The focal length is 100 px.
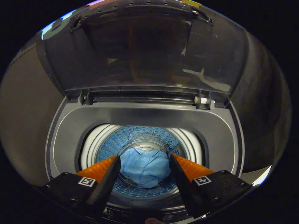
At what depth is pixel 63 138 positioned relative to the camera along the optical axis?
13.6cm

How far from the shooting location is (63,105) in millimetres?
161

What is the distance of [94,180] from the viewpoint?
0.200ft

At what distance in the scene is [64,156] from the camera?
122 millimetres

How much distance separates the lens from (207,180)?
5.9 cm

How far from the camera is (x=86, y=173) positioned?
0.077 metres

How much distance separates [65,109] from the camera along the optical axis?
6.24 inches
